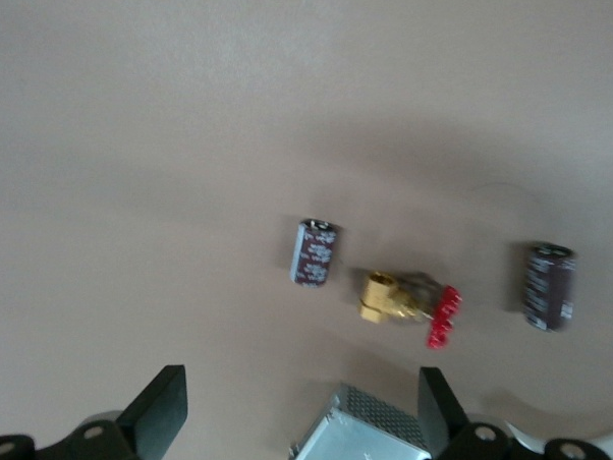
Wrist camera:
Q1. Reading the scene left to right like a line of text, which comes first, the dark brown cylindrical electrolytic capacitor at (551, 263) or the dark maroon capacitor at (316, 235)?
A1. the dark maroon capacitor

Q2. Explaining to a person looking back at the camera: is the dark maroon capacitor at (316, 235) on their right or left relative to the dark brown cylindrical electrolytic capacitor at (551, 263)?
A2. right

